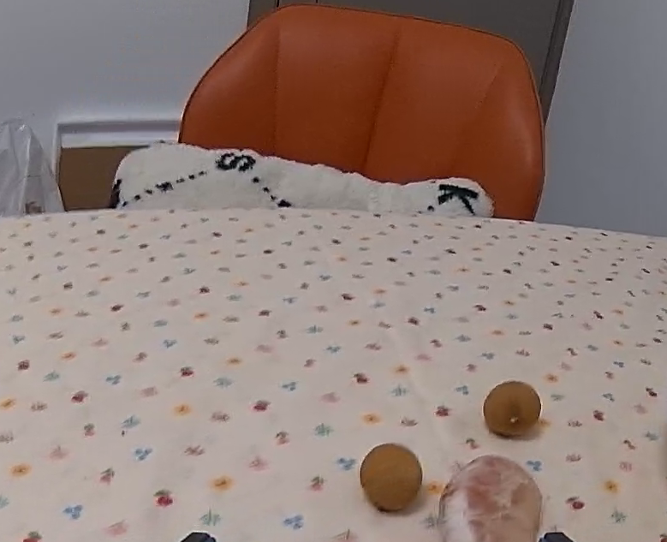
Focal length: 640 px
Looking at this photo, what's the depth of the point at <11, 116>, in centimetres? Round it. Digits only. Answer: 155
Pick the farther one: the point at <473, 451> or the point at <485, 26>. Answer: point at <485, 26>
Could you tell me how far apart the point at <586, 262> and the point at <474, 495> really are, in centimetres? Round it. Digits only. Answer: 34
Would you say the point at <586, 262> sits under 26 centimeters away from the camera? Reply YES or NO. Answer: NO
What's the distance from my viewpoint to the point at <551, 341>, in centimetres? Round it. Digits only. Answer: 38
Need to know the nearer one: the point at <474, 495> or the point at <64, 152>. Answer: point at <474, 495>
